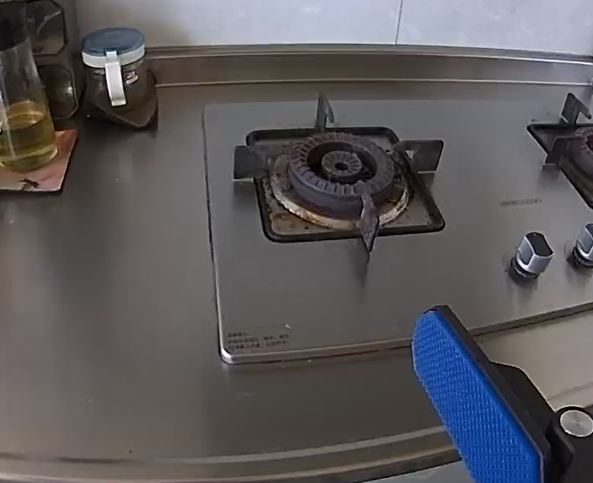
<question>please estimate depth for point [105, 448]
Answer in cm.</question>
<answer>That's 33.8 cm.</answer>
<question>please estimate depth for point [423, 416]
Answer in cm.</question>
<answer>That's 38.5 cm.</answer>
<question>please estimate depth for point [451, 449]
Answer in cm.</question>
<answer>That's 36.7 cm.</answer>
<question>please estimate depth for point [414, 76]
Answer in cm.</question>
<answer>That's 79.3 cm.</answer>
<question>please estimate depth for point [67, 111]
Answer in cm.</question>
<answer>That's 62.5 cm.</answer>
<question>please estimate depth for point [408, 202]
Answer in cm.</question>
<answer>That's 55.9 cm.</answer>
